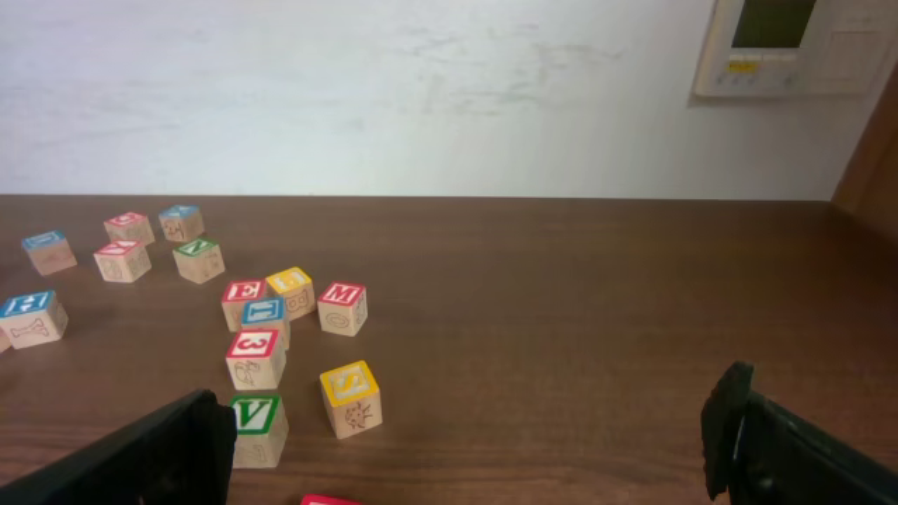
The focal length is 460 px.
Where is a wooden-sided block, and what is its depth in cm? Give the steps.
Pixel: (32, 313)
Endpoints: (28, 295), (38, 343)
Size in the image = sqrt((38 - 28)**2 + (343 - 295)**2) = 49 px
Real size ~ 3.9 cm
Distance = focal length * real size / size in the image = 460 * 3.9 / 49 = 36.6 cm
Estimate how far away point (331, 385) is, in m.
0.286
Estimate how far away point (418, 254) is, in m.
0.492
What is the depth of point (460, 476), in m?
0.267
